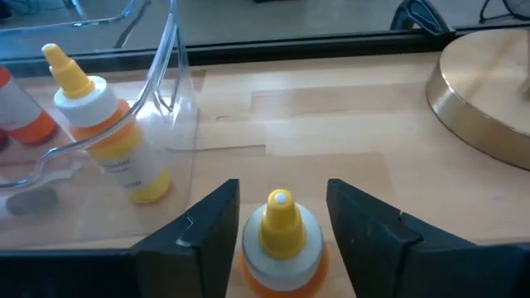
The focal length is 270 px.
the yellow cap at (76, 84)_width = 1.2 centimetres
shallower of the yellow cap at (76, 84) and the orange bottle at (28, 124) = the yellow cap
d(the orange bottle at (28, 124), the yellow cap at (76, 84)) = 15.5 centimetres
